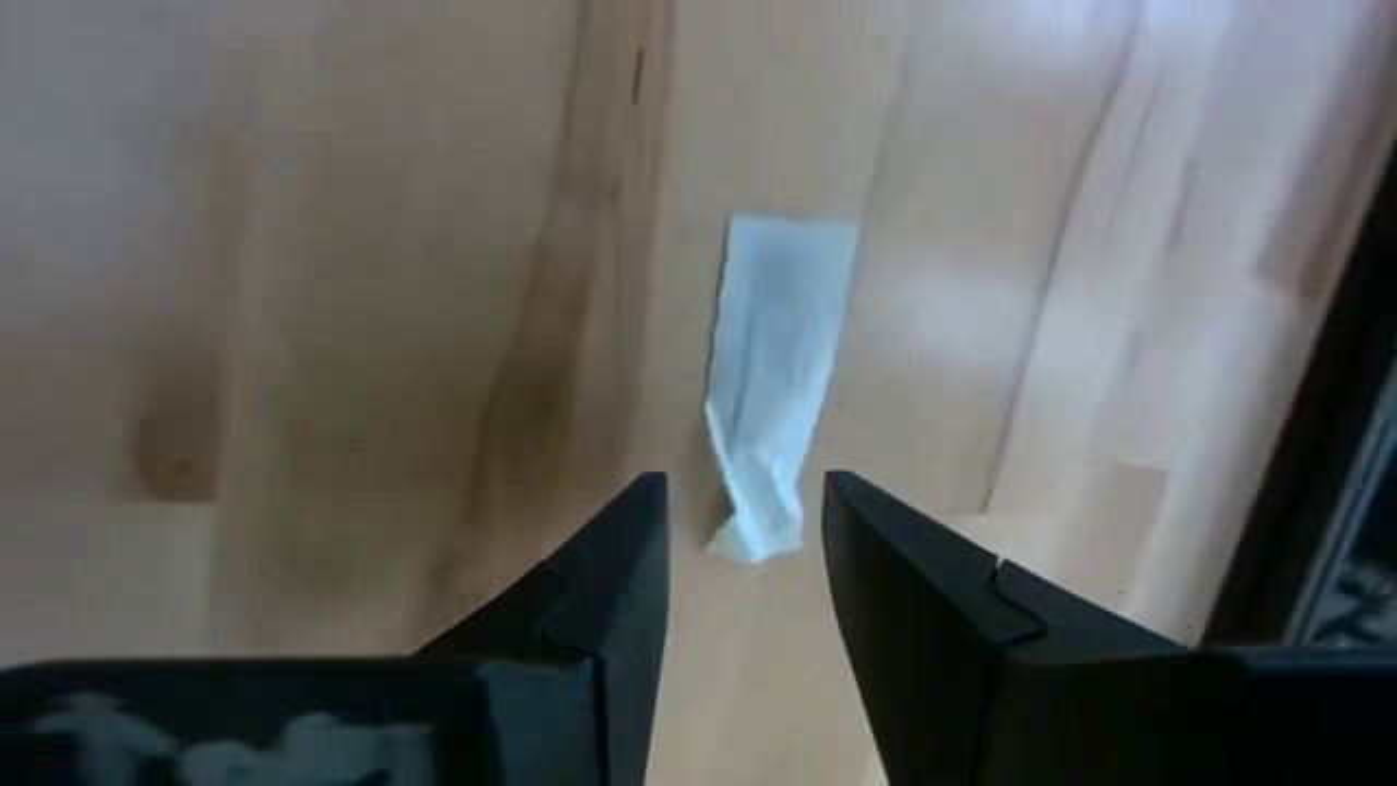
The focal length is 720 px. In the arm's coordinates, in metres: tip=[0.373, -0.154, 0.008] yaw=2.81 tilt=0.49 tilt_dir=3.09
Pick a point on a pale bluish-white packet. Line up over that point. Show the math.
Pale bluish-white packet: at (773, 374)
Where the gripper would land: (718, 482)
Gap right in the picture: about 0.010 m
Gap up in the picture: about 0.017 m
Picture right, in the arm's axes = (cos(yaw), sin(yaw)) = (cos(2.81), sin(2.81)) = (-0.946, 0.326)
Picture up, in the arm's axes = (-sin(yaw), cos(yaw)) = (-0.326, -0.946)
Move = gap right * picture right + gap up * picture up = 0.010 * (-0.946, 0.326) + 0.017 * (-0.326, -0.946) = (-0.015, -0.013) m
New position = tip + move = (0.373, -0.154) + (-0.015, -0.013) = (0.358, -0.167) m
Length of the move = sqrt((-0.015)^2 + (-0.013)^2) = 0.01985 m
Already lined up (within 0.02 m)? 0.01985 < 0.02, so yes
